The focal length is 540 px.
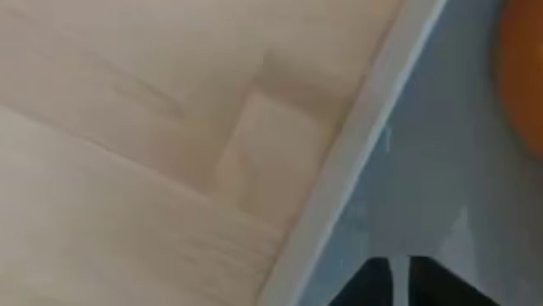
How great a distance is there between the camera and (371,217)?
0.540 ft

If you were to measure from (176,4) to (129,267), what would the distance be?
0.078m

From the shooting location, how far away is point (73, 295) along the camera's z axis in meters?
0.165

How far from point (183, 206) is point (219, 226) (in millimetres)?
12

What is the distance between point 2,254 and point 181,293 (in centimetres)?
5.2

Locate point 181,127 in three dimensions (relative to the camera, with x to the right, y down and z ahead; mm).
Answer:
(-25, -7, 160)

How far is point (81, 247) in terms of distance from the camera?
0.163 metres

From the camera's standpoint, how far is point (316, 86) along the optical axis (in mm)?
159

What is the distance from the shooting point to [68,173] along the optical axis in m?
0.161

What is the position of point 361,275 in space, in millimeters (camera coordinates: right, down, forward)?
(16, 21, 91)

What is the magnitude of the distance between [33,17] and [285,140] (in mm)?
75

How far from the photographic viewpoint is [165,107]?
0.159 m

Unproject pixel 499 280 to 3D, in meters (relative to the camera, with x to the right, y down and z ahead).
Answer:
(0.076, 0.043, 0.167)

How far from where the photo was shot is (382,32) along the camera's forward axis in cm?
15.8

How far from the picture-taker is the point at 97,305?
165mm

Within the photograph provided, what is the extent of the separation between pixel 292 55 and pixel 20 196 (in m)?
0.087

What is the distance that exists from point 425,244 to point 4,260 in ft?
0.414

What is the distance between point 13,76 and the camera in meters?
0.157
